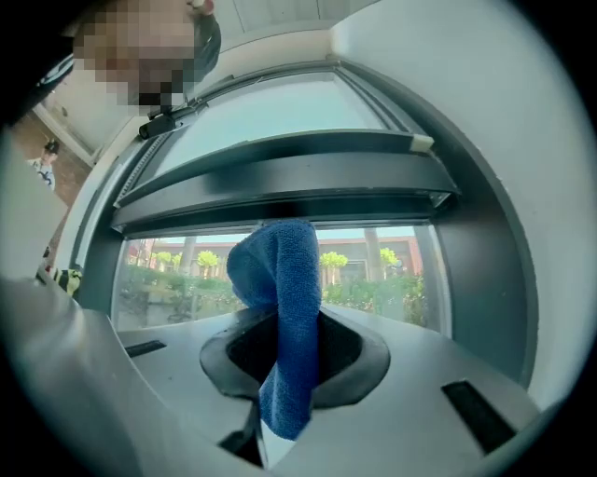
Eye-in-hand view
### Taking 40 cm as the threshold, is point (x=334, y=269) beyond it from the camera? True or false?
false

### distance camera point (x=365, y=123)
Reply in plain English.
The depth is 25.4 cm.

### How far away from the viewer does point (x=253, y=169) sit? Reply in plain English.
Around 18.7 cm.

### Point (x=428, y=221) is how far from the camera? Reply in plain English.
Maybe 19.9 cm.

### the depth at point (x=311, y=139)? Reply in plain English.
The depth is 17.5 cm.

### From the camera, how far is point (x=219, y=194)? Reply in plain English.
Looks like 18.1 cm.

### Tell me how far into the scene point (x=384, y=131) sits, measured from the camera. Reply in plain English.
Roughly 15.4 cm from the viewpoint.

